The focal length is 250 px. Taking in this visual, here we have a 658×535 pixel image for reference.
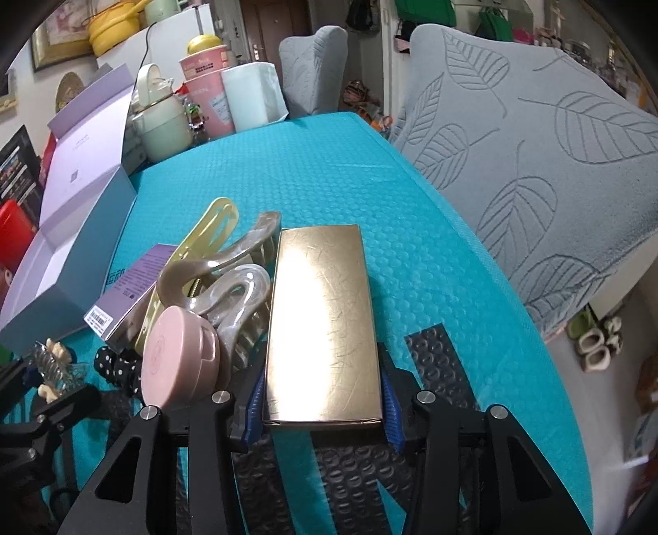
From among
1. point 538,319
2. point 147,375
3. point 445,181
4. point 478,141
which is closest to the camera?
point 147,375

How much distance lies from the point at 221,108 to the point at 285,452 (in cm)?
45.4

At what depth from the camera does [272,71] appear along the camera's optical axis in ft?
0.851

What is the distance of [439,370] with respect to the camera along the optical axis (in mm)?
116

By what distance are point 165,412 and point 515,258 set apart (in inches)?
10.55

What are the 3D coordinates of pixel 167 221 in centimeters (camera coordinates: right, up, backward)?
(-16.4, 6.3, -22.4)

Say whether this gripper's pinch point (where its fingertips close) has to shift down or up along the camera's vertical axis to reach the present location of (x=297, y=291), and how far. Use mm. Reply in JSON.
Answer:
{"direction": "up", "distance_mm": 32}

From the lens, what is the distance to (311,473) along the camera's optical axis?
0.308 ft

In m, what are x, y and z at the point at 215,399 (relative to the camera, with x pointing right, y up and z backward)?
(-0.036, -0.040, -0.073)

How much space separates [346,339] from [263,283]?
0.162 feet

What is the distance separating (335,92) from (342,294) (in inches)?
21.89

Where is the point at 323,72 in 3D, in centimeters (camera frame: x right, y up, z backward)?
(0.0, 42.9, -39.2)

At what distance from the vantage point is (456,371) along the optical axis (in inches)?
4.49

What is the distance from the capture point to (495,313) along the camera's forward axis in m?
0.127

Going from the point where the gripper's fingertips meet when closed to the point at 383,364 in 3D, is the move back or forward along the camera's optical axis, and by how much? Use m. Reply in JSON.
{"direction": "back", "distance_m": 0.033}

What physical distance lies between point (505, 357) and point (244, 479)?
153 mm

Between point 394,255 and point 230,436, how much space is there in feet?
0.467

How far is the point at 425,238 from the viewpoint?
169mm

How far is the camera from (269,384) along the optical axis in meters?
0.089

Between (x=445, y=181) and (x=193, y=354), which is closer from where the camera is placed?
(x=193, y=354)

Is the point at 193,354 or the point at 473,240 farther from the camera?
the point at 473,240

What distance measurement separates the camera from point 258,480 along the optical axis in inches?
3.64

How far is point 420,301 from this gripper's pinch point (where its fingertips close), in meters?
0.062

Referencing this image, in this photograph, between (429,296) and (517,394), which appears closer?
(517,394)

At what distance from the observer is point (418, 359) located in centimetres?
12.2

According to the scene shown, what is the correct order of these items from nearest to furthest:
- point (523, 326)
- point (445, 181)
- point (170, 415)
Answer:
1. point (170, 415)
2. point (523, 326)
3. point (445, 181)

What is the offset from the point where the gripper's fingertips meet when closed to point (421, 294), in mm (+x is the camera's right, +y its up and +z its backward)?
(57, 28, -15)
